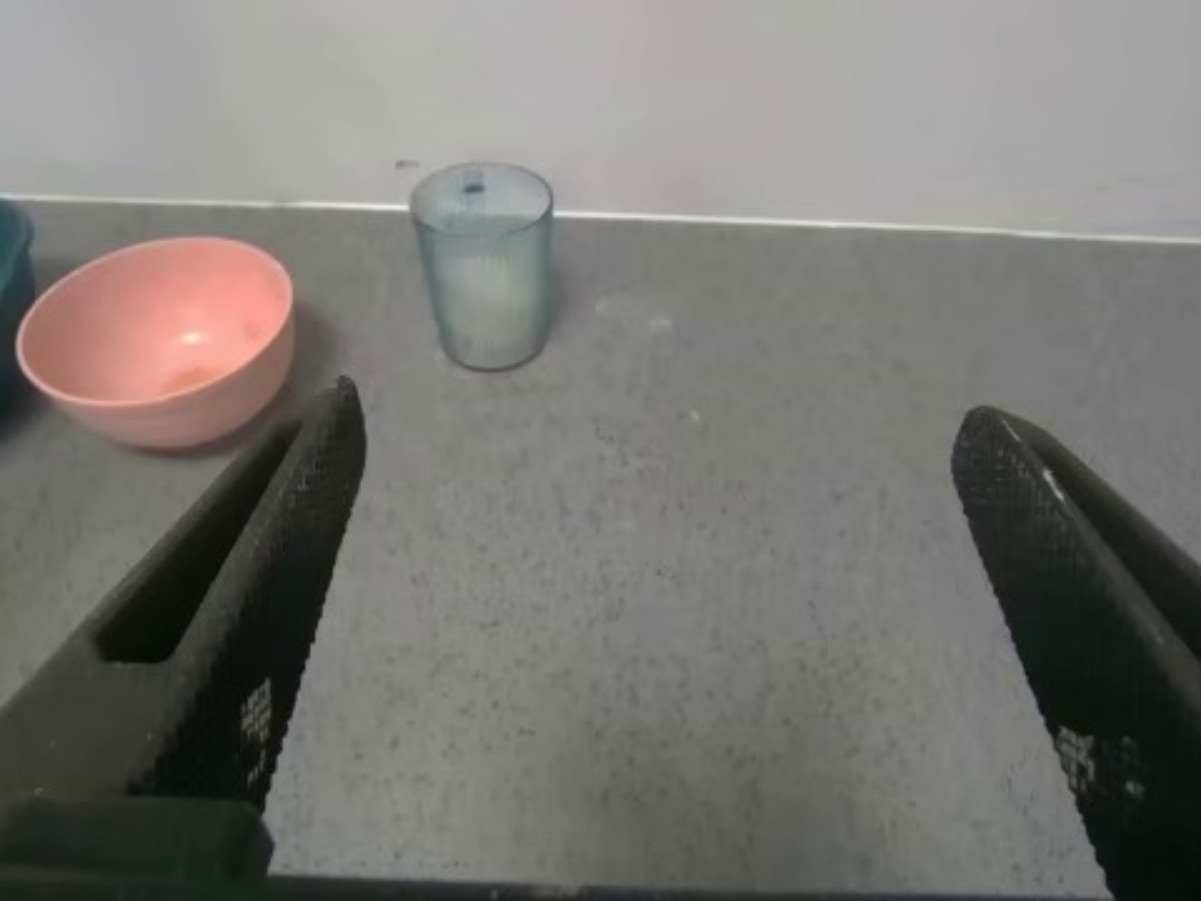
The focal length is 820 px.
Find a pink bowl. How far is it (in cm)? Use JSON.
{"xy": [158, 334], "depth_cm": 51.6}
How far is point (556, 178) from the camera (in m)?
0.644
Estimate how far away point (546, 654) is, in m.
0.400
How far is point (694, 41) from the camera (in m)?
0.566
